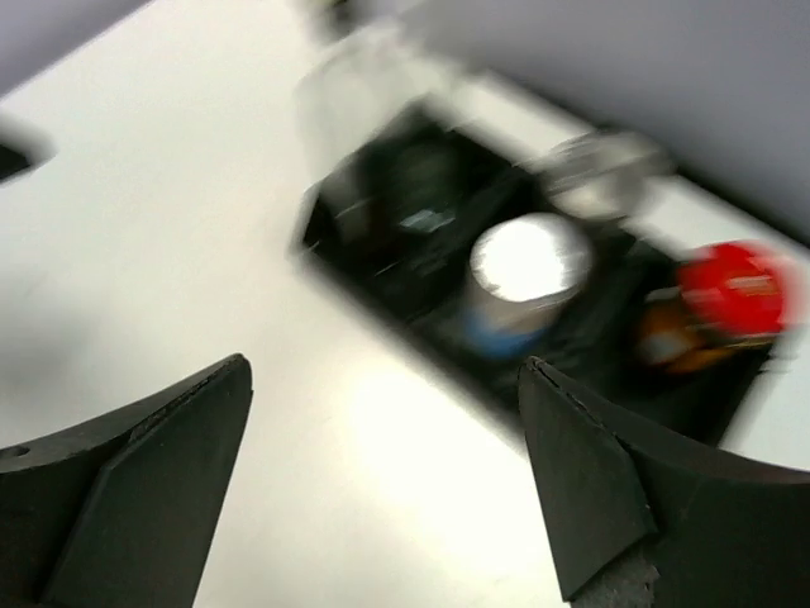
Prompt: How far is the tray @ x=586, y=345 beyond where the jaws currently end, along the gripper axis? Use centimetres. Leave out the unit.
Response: 13.0

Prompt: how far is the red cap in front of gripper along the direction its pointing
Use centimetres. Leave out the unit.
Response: 12.3

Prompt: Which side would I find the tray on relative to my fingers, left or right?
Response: right

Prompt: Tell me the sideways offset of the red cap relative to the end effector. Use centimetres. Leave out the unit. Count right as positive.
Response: +20.7

